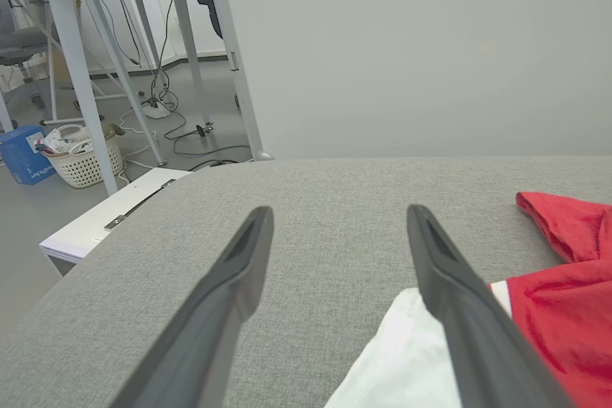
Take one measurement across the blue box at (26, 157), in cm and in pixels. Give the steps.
Physical size ≈ 20.9 cm
Opposite edges: (14, 130), (37, 182)
Apparent size = √((37 − 14)² + (182 − 130)²) = 57 px
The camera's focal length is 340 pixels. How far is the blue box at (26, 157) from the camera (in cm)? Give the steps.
Distance = focal length × physical size ÷ apparent size = 340 × 20.9 ÷ 57 = 124.7 cm
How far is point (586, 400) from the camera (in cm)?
15.8
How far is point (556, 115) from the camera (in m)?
0.56
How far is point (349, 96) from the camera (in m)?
0.63
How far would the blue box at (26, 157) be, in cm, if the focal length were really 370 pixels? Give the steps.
Distance = focal length × physical size ÷ apparent size = 370 × 20.9 ÷ 57 = 135.7 cm
